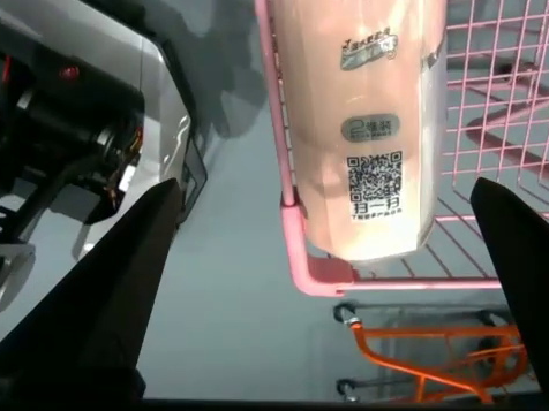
camera to point <61, 21> longer than camera to point <375, 78>?
Yes
Identify the one closer to the camera: point <165, 294> or point <182, 137>.
point <182, 137>
point <371, 212> further than 28 cm from cam
No
Which of these is closer to the viewer: point <174, 359> or point <168, 294>?
point <168, 294>
